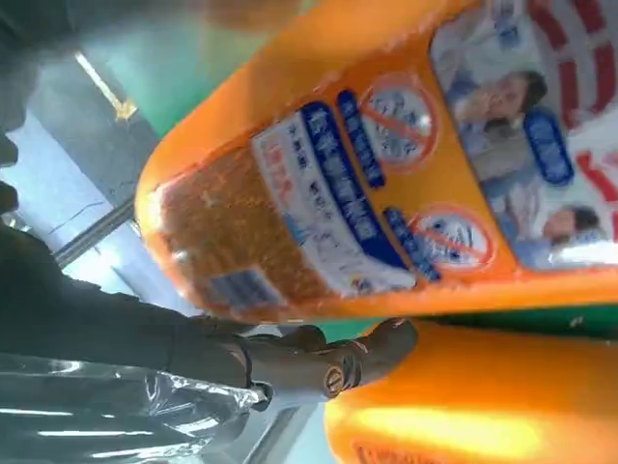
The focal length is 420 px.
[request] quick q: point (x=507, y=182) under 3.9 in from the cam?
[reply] Yes
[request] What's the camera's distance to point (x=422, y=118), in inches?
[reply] Somewhere near 2.9 in.
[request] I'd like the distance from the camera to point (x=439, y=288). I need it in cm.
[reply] Estimated at 9.0 cm.
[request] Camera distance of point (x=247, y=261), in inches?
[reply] Its depth is about 4.7 in.
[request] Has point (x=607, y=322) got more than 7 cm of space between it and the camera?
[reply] Yes
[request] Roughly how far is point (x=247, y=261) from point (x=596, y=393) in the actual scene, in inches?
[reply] It comes to 4.3 in.
